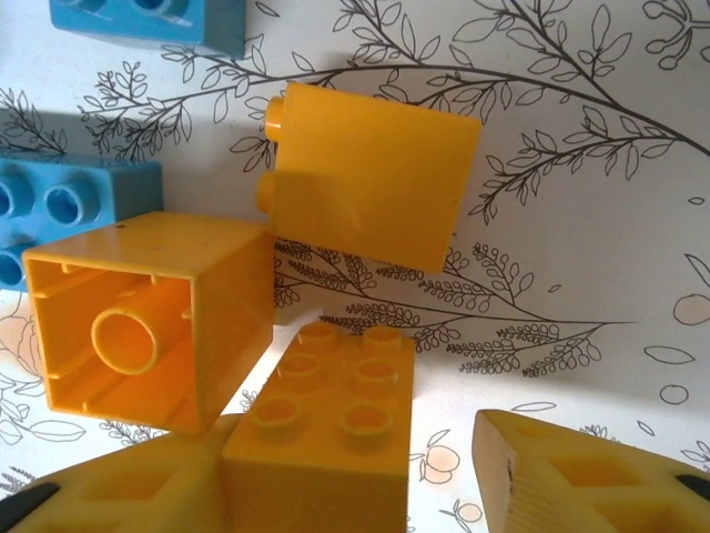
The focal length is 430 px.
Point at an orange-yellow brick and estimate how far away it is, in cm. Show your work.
Pixel: (316, 455)
Endpoints: (238, 426), (409, 434)
Size in pixels = √((409 − 238)² + (434 − 426)²) = 171 px
Physical size ≈ 2.9 cm
Depth = focal length × physical size / size in pixels = 430 × 2.9 / 171 = 7.3 cm
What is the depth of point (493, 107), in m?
0.09
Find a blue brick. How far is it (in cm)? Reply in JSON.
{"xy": [211, 24], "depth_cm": 8.2}
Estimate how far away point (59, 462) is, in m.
0.14
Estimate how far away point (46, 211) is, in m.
0.09
